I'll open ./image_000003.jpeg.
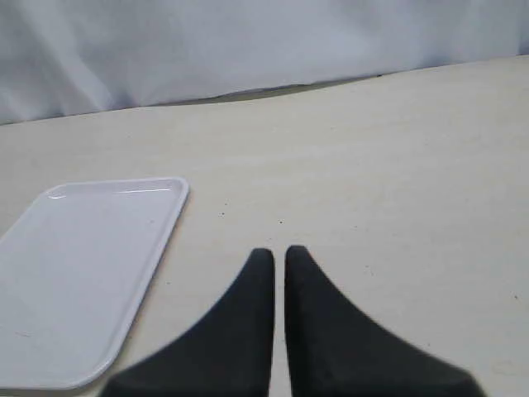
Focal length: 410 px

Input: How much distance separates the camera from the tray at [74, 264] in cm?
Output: Approx. 41.3 centimetres
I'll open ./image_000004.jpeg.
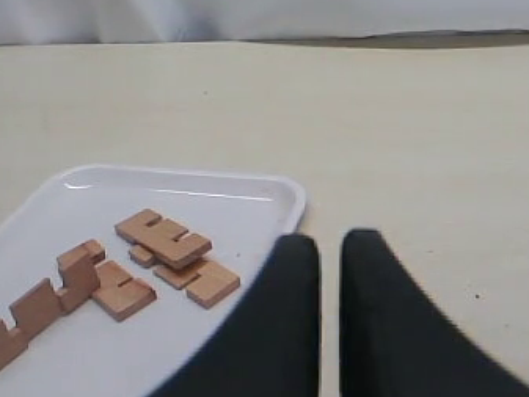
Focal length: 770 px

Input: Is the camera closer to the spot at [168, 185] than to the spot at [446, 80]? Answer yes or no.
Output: Yes
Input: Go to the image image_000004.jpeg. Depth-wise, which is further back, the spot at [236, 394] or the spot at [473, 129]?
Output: The spot at [473, 129]
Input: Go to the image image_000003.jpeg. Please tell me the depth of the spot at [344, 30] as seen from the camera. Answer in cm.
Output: Approx. 64.6 centimetres
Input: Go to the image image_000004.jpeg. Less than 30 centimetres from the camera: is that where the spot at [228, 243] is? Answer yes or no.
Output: No
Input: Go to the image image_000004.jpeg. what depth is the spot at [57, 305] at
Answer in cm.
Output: Approx. 45.3 centimetres
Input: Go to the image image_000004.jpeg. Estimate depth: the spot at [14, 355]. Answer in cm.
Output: Approx. 43.3 centimetres
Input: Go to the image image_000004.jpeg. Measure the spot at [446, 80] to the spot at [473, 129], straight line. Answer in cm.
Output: Approx. 8.4 centimetres
